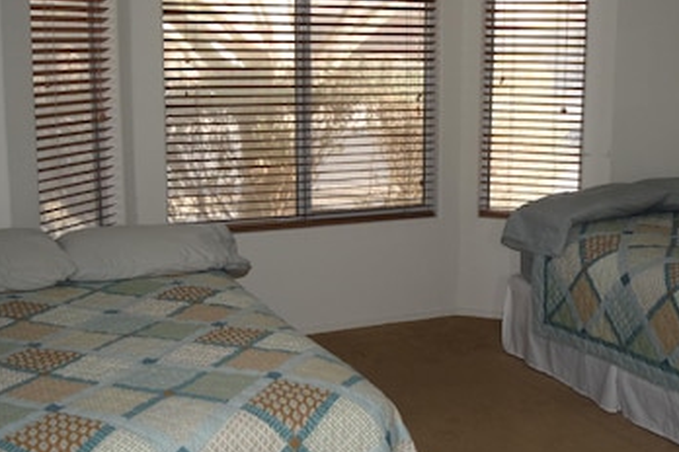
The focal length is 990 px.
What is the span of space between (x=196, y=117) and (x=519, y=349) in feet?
6.28

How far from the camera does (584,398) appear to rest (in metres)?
4.27

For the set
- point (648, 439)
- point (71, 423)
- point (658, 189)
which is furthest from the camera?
point (658, 189)

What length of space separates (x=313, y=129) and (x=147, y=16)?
97 centimetres

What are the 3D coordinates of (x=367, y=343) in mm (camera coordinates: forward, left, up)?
(5009, -145, -593)

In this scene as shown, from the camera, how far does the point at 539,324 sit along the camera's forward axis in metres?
4.47

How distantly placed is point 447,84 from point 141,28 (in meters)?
1.59

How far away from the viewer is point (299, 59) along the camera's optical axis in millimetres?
4956

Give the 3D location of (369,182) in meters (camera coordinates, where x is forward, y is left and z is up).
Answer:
(5.23, -0.16, 0.23)

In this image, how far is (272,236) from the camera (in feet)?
16.4

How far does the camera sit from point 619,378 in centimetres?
404

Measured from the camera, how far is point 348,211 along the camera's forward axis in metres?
5.20

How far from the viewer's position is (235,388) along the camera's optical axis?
2.61 m

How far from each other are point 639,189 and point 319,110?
5.39 feet

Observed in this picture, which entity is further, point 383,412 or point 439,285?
point 439,285

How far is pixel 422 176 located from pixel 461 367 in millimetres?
1157

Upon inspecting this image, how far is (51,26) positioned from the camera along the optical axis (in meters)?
4.27

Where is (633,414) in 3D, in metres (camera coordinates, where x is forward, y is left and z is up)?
(3.98, -1.20, -0.77)

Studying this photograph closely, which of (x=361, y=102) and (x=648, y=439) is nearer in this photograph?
(x=648, y=439)

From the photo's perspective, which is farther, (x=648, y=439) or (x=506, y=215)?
(x=506, y=215)

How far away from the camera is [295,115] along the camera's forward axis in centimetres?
501

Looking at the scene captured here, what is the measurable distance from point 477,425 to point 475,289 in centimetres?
152

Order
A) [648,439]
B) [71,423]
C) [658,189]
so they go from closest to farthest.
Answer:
[71,423] → [648,439] → [658,189]
